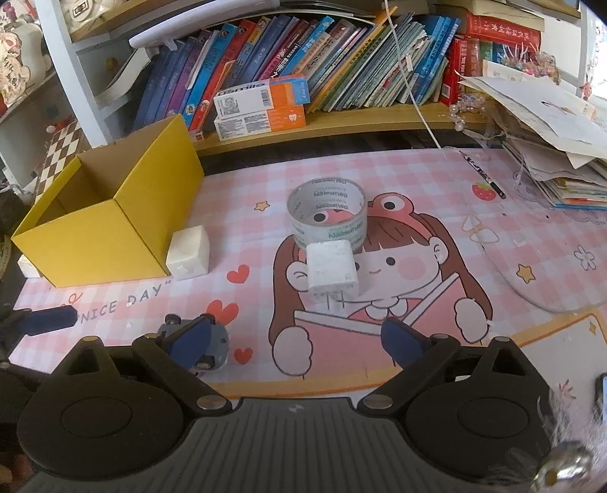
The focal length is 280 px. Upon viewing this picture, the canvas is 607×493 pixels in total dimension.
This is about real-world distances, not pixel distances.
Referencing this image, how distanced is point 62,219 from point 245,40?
37.6cm

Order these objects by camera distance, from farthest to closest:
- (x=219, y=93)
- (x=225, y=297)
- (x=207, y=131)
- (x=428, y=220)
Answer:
(x=207, y=131)
(x=219, y=93)
(x=428, y=220)
(x=225, y=297)

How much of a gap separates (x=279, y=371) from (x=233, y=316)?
7.2 centimetres

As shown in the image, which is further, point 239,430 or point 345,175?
point 345,175

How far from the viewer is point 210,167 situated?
1.585ft

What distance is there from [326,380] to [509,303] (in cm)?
19.0

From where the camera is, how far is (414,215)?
31.0 cm

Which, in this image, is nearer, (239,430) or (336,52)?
(239,430)

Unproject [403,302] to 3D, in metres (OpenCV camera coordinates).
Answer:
(0.100, 0.045, 0.240)

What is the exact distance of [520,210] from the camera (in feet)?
0.936

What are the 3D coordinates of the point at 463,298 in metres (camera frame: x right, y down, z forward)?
(0.159, 0.044, 0.229)

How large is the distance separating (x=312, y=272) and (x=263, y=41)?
0.382 metres

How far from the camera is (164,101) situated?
1.405 ft

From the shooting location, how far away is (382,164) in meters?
0.390

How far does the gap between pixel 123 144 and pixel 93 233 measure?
0.218 metres

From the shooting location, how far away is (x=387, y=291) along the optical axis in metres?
0.251

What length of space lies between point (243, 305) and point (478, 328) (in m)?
0.221

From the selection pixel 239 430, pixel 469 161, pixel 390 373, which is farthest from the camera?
pixel 469 161

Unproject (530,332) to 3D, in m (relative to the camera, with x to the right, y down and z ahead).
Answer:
(0.221, 0.075, 0.187)

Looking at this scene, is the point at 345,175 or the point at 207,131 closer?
the point at 345,175

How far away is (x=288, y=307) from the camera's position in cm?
25.8

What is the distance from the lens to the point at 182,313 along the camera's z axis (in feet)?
0.891

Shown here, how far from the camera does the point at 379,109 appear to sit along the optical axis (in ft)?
1.453
